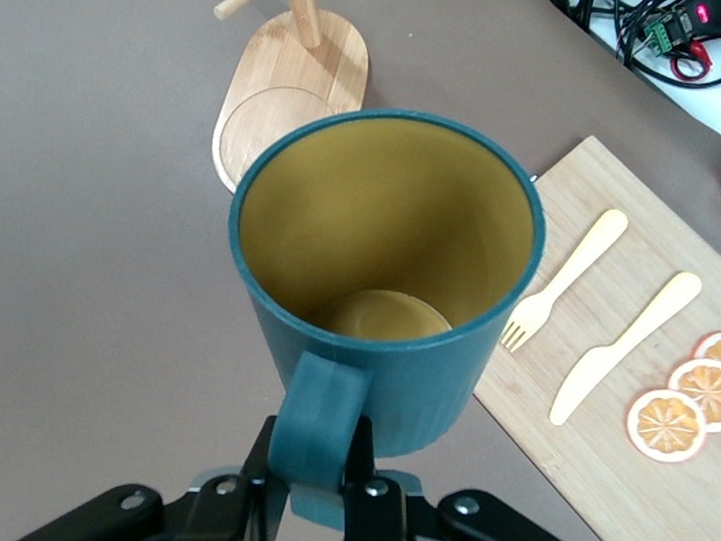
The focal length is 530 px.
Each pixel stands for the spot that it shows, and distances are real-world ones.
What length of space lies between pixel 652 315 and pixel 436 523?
1.344 ft

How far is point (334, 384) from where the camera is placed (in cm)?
12.8

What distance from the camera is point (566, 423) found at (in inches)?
17.30

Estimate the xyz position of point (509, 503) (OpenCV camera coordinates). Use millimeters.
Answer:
(124, 195, 444)

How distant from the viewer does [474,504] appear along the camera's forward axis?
110 mm

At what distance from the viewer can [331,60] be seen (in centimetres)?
52.7

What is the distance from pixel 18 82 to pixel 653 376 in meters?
0.688

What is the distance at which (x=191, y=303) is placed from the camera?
1.626 feet

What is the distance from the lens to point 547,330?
45.5cm

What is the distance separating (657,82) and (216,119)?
44.3 cm

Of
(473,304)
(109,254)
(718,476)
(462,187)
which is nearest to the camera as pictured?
(462,187)

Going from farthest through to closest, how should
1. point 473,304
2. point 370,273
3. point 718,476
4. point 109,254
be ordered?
point 109,254, point 718,476, point 370,273, point 473,304

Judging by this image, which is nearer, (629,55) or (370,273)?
(370,273)

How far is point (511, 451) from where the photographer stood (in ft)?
1.486

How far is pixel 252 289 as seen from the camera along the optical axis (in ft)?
0.445

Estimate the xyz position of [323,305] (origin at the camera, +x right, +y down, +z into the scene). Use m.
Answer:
(-0.016, 0.015, 0.228)

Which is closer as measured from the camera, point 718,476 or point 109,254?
point 718,476

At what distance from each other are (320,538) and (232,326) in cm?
20.0

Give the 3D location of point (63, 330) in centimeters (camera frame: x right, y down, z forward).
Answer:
(-28.4, 5.7, 49.7)

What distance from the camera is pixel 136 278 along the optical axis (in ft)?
1.651

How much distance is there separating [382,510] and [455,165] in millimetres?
110

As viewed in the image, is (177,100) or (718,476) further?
(177,100)

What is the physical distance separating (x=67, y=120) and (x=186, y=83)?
0.430 feet
